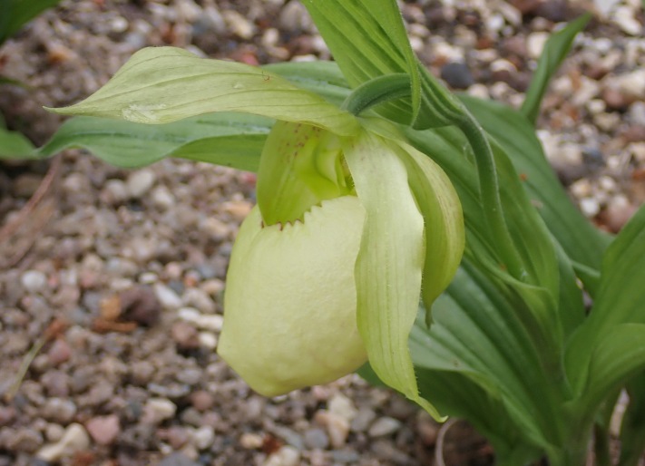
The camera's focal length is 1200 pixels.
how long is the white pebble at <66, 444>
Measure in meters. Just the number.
0.02
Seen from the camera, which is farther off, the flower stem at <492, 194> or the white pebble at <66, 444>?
white pebble
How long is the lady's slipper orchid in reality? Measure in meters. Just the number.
0.10
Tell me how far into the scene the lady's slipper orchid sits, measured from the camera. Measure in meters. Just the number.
0.28
